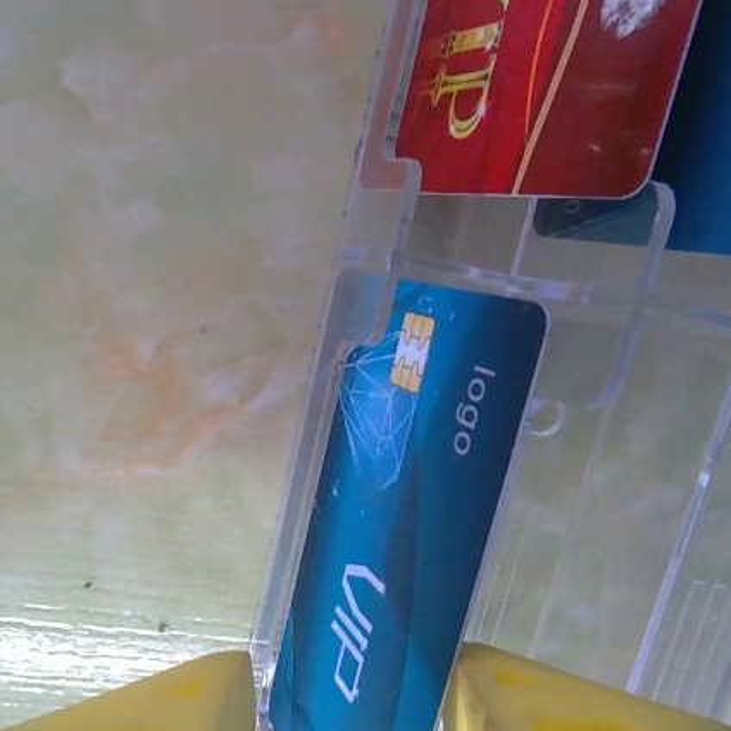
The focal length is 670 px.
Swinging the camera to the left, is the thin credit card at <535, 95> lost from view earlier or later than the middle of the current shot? Earlier
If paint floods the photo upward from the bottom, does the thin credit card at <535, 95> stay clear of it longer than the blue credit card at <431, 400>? Yes
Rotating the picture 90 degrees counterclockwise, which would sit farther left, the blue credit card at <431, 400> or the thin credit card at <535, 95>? The thin credit card
